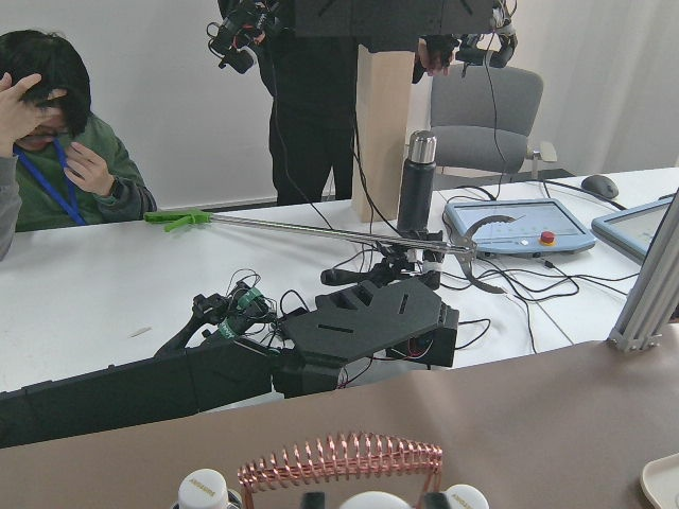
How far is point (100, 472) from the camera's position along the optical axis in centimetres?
54.8

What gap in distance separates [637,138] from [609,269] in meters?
1.800

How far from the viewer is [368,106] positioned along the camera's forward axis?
105.4 centimetres

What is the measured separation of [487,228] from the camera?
3.757 ft

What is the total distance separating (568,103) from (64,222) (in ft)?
8.790

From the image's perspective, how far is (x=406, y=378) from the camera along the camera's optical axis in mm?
660

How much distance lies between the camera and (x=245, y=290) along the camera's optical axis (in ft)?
2.694

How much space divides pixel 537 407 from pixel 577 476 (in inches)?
3.81

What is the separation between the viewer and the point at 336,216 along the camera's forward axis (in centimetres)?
123.6

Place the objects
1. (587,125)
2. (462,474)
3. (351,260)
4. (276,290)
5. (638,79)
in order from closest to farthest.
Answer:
(462,474) → (276,290) → (351,260) → (638,79) → (587,125)

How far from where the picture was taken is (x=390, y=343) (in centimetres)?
68.6

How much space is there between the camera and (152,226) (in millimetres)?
1174

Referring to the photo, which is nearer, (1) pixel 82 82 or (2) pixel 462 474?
(2) pixel 462 474

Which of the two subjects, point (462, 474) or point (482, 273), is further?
point (482, 273)

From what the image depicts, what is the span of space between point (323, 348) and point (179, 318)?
36.1 cm

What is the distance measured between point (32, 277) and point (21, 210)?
0.264m

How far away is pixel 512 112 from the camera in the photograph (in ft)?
6.761

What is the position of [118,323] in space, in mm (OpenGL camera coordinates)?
(-404, -121, -899)

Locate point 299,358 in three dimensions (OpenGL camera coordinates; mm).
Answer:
(-57, -143, -695)

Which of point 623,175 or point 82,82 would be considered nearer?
point 82,82

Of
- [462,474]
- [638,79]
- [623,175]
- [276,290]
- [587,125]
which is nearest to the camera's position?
[462,474]

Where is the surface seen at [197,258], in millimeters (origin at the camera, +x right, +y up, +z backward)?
(-309, -2, -1072)

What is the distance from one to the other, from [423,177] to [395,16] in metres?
0.325
